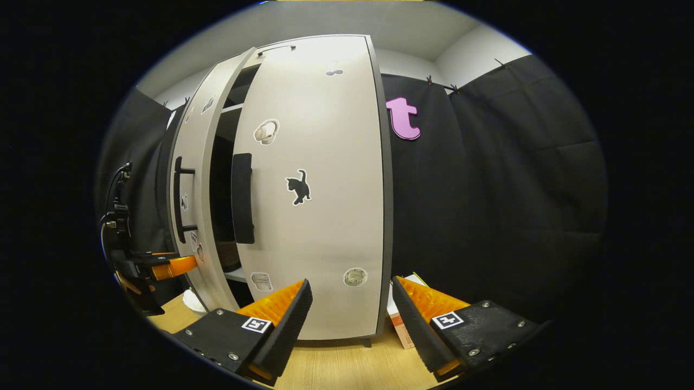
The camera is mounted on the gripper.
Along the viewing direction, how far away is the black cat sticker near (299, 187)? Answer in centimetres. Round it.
27cm.
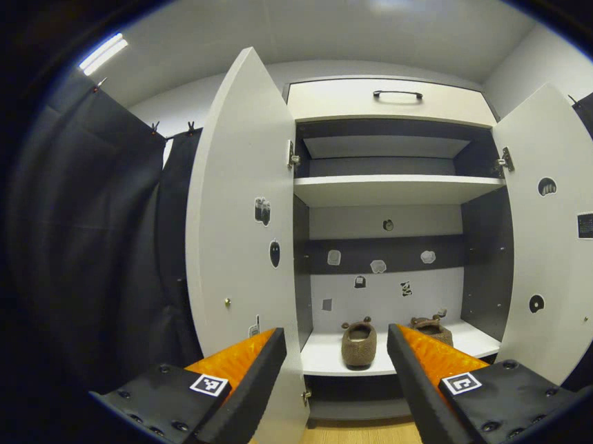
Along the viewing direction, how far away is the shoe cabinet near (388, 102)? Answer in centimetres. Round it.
41cm.
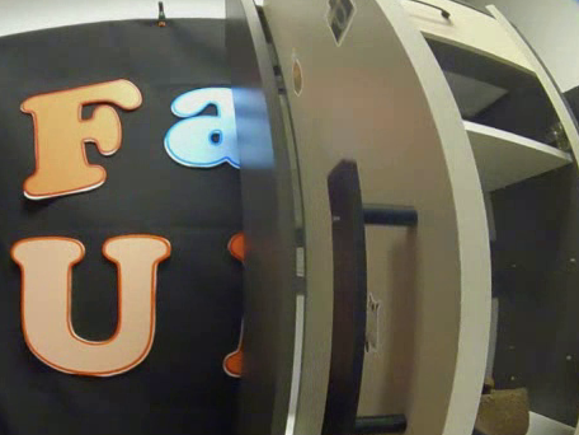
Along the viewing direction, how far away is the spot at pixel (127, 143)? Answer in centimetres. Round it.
81cm.
